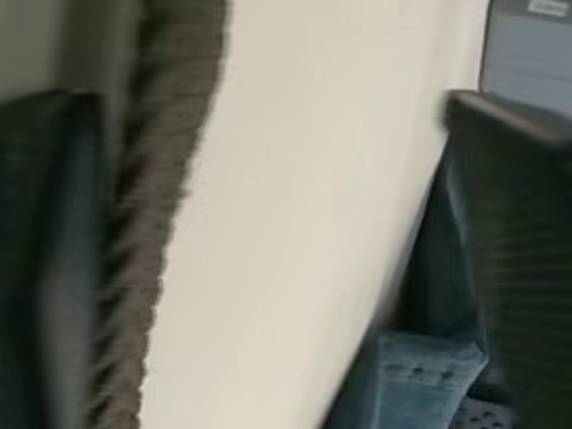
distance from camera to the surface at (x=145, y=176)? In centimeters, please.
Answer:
About 9.2 cm.
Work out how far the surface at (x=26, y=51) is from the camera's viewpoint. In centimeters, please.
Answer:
About 8.2 cm.
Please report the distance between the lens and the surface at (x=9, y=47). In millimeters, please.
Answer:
About 81 mm.
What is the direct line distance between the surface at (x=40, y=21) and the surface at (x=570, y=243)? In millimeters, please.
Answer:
About 56 mm.
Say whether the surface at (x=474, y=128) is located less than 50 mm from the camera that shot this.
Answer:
No.
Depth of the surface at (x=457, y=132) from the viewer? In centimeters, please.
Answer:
About 9.8 cm.
